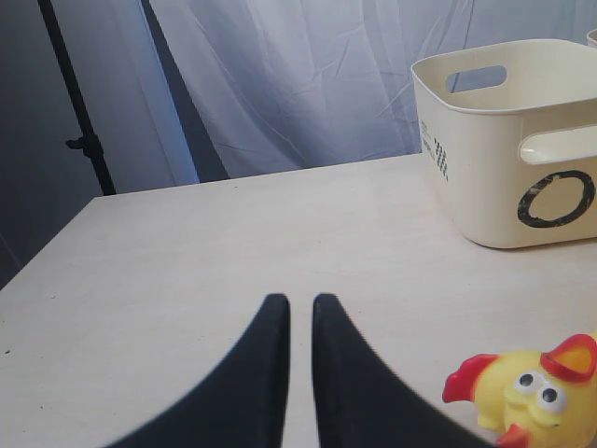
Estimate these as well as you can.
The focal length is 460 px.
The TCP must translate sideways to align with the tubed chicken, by 12 centimeters to the right.
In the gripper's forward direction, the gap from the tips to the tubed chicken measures 8 centimeters.
